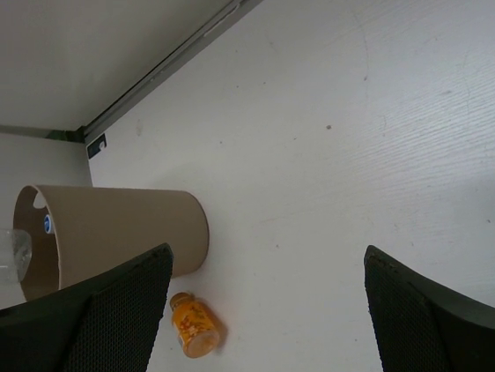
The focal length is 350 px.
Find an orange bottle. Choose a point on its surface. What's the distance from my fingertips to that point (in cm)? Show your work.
Where the fingertips would meet: at (267, 252), depth ≈ 14.9 cm
Orange bottle: at (198, 334), depth ≈ 56.4 cm
Ahead = object depth − fingertip depth = 56.4 − 14.9 = 41.5 cm
Right of the fingertips ≈ -13.0 cm
Down from the fingertips ≈ 18.1 cm
Distance = √(ahead² + right² + down²) = √(41.5² + (-13.0)² + 18.1²) = 47.1 cm
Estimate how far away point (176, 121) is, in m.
0.65
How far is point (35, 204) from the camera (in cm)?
52.6
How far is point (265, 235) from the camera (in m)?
0.53
